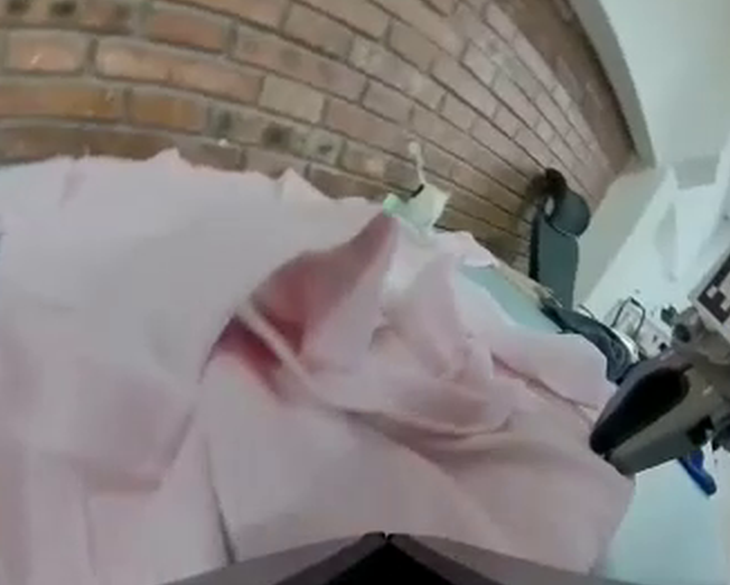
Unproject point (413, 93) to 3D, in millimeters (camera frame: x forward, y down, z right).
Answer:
(654, -401, 91)

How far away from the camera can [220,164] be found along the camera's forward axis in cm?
53.0

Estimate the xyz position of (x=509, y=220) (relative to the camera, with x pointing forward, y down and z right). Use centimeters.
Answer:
(108.9, -25.2, 47.3)

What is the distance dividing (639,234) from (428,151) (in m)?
1.363

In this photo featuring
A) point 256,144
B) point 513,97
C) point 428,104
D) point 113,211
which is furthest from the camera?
point 513,97

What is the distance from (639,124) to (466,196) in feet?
2.775

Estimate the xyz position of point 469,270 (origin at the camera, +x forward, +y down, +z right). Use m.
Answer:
(0.622, -0.046, 0.192)

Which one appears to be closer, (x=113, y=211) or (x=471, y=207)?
(x=113, y=211)

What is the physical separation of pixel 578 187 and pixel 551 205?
459mm

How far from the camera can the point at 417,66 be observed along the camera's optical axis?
62.4 cm

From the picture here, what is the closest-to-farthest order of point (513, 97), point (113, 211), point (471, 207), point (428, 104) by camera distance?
point (113, 211)
point (428, 104)
point (513, 97)
point (471, 207)

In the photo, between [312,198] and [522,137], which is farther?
[522,137]

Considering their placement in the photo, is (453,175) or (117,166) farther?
(453,175)

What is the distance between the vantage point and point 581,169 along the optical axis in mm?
1175

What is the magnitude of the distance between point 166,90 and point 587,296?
174.6cm

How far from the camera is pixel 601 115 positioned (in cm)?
105.2

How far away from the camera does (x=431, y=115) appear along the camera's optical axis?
70.7cm

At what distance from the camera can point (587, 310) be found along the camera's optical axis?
1556mm

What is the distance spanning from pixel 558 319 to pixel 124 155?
29.49 inches

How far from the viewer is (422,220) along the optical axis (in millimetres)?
730

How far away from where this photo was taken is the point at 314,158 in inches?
24.42

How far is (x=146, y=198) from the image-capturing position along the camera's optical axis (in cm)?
32.0

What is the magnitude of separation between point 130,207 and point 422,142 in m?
0.606
